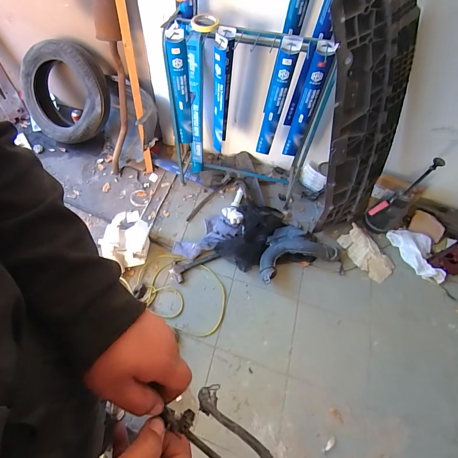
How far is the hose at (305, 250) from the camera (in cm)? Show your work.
Edge pixels: (258, 268), (339, 250)
True span ≈ 39.7 cm
Span in pixels = √((339 − 258)² + (268 − 250)²) = 83 px
Focal length ≈ 290 px
Depth = focal length × true span / span in pixels = 290 × 39.7 / 83 = 138.7 cm
